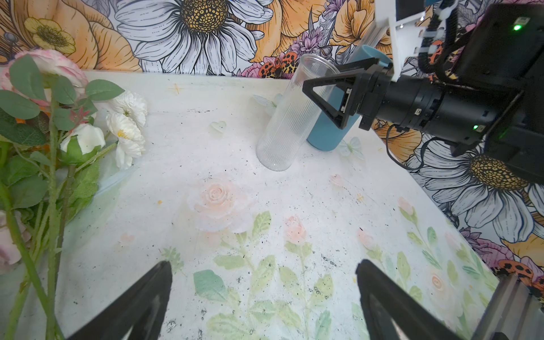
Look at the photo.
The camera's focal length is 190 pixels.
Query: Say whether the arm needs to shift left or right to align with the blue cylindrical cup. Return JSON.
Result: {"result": "right"}
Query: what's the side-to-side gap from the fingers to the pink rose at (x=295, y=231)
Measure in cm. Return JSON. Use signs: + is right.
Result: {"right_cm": 5.8}
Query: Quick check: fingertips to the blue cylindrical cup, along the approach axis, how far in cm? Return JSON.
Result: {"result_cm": 37.5}
